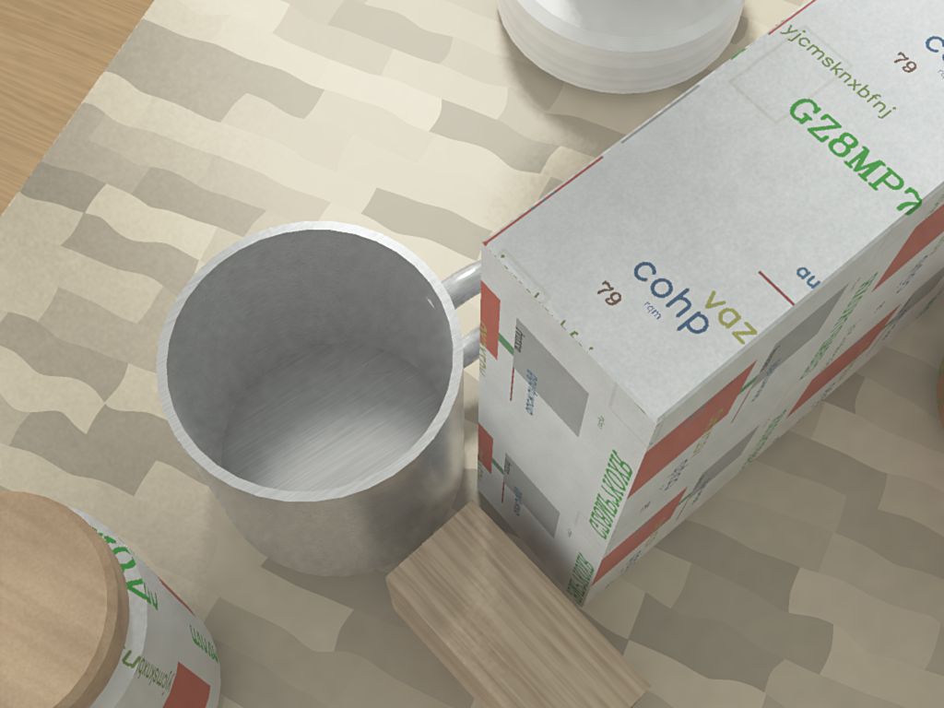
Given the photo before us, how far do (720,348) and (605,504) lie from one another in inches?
2.92

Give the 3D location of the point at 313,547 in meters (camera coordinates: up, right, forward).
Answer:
(-0.061, -0.050, 0.383)

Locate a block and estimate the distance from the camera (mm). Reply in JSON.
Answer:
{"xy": [506, 623], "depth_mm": 366}

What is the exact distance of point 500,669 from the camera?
1.181 ft

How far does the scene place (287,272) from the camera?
1.293 ft

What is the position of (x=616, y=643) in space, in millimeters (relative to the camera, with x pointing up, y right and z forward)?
(-98, 49, 410)

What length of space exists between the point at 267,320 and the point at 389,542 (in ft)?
0.288

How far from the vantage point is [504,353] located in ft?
0.995

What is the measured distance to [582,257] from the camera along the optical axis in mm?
263

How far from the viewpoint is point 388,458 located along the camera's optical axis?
43.2 centimetres

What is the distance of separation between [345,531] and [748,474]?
0.153 metres

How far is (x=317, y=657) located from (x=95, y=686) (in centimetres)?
12.8

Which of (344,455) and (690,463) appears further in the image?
(344,455)

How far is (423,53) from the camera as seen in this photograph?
0.509m

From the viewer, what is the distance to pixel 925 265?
0.356m

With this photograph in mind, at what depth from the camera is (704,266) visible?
263 millimetres

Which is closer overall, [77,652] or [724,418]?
[77,652]

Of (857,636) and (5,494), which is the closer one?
(5,494)
